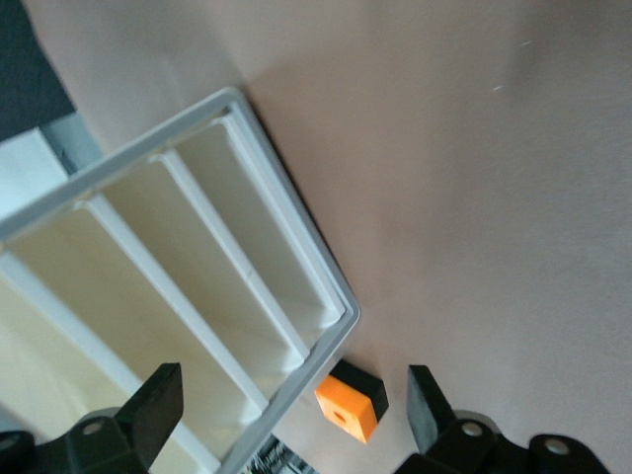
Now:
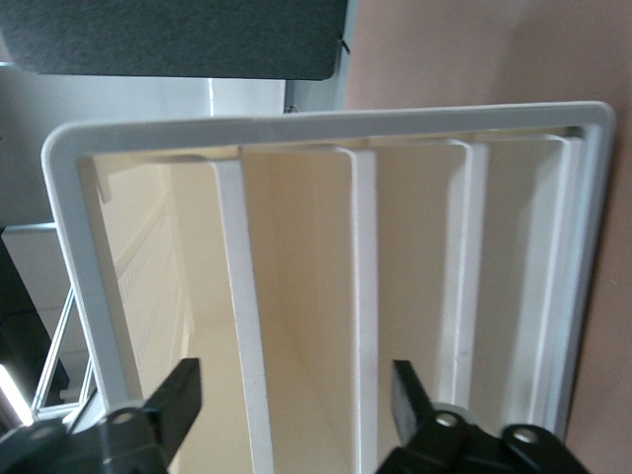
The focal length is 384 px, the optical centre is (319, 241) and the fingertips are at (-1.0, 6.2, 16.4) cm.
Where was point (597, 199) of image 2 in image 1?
[264, 141]
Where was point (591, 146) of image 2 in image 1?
[239, 114]
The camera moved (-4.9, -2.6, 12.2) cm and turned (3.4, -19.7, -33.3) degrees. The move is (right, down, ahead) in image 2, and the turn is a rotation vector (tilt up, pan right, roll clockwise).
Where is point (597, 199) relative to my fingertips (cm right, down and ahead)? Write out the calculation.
In image 1: (264, 141)
Lens distortion: small
Without the rotation = (264, 141) rotated by (-3.4, 19.7, 33.3) degrees = (449, 185)
Shift in x = 449 - 597 = -148 px
Pixels from centre = 449 - 319 = 130 px
Depth = (focal length · move right - pixels from centre · move ahead) / shift = (384 · (-4.9) - 130 · 12.2) / (-148) = (-1881.6 - 1586) / (-148) = -3467.6 / (-148) = 23.4 cm
Right of the camera ≈ 17.2 cm
Down from the camera ≈ -2.5 cm
Offset = (right, down, depth) - fingertips = (17.2, -2.5, 23.4) - (-1.0, 6.2, 16.4) = (18.2, -8.7, 7.0) cm
Between the fingers? no
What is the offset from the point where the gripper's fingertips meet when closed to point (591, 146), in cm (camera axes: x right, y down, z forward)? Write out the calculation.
In image 1: (239, 114)
Lens distortion: small
Without the rotation = (239, 114) rotated by (-3.4, 19.7, 33.3) degrees = (442, 150)
Shift in x = 442 - 591 = -149 px
Pixels from centre = 442 - 319 = 123 px
Depth = (focal length · move right - pixels from centre · move ahead) / shift = (384 · (-4.9) - 123 · 12.2) / (-149) = (-1881.6 - 1500.6) / (-149) = -3382.2 / (-149) = 22.7 cm
Right of the camera ≈ 16.3 cm
Down from the camera ≈ -5.7 cm
Offset = (right, down, depth) - fingertips = (16.3, -5.7, 22.7) - (-1.0, 6.2, 16.4) = (17.3, -11.9, 6.3) cm
Between the fingers? no
